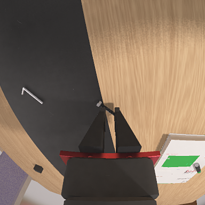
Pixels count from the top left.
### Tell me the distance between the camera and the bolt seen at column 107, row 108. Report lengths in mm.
Depth: 170 mm.

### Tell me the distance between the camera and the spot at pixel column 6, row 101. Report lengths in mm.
Depth: 229 mm.

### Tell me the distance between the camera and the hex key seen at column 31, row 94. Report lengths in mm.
Depth: 191 mm.

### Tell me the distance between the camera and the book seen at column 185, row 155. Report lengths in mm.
Depth: 182 mm.

